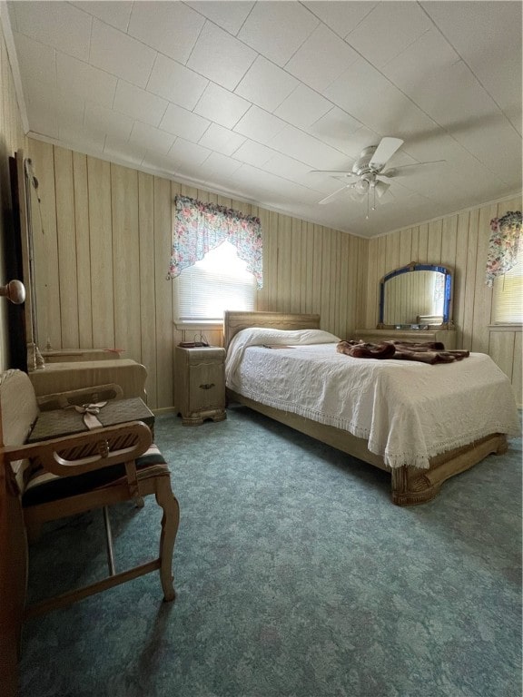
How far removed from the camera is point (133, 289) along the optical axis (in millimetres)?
2844

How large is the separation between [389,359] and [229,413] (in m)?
1.82

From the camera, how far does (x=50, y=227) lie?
7.94ft

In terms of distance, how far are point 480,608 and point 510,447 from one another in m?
1.81

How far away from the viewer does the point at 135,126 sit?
7.25 ft

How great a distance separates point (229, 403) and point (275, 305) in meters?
1.47

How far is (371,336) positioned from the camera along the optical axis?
14.9 feet

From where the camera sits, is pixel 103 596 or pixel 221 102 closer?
pixel 103 596

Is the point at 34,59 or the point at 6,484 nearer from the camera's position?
the point at 6,484

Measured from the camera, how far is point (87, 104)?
1987 millimetres

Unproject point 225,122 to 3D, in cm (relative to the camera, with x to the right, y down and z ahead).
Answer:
(-27, -172, 216)

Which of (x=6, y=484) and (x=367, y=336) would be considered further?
(x=367, y=336)

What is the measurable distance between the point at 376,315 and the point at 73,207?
434cm

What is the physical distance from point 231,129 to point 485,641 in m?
3.12

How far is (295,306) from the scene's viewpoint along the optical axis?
13.5 ft

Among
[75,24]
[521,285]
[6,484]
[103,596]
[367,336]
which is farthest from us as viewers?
[367,336]

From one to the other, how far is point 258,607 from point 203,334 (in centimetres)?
265

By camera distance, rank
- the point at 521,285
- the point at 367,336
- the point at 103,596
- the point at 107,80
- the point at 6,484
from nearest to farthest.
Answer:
1. the point at 6,484
2. the point at 103,596
3. the point at 107,80
4. the point at 521,285
5. the point at 367,336

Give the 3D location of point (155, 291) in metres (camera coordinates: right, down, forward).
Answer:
(-1.10, -0.59, 2.97)

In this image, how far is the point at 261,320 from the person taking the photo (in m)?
3.56

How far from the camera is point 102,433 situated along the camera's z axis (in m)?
0.82

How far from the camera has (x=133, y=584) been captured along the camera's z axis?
3.52ft

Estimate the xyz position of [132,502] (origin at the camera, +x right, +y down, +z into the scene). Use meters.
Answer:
(-0.72, 0.85, 1.57)
